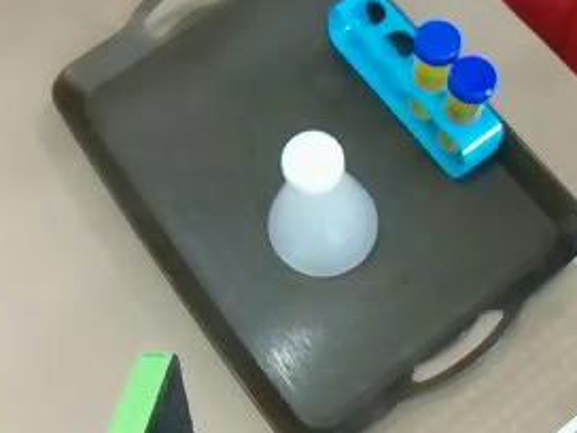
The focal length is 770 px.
Q: please estimate depth for the translucent white conical flask @ (319, 213)
(in m)
A: 0.515 metres
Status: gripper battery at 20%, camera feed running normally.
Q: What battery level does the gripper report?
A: The gripper reports a battery level of 20%.
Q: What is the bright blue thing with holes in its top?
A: It's a rack for holding tubes.
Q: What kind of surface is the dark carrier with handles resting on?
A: It is resting on a plain beige surface.
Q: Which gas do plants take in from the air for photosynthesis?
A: Plants take in carbon dioxide for photosynthesis.
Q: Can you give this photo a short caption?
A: Lab items on a tray
Q: Please give distance of point (92, 423) from the translucent white conical flask @ (319, 213). (in m)
A: 0.247 metres
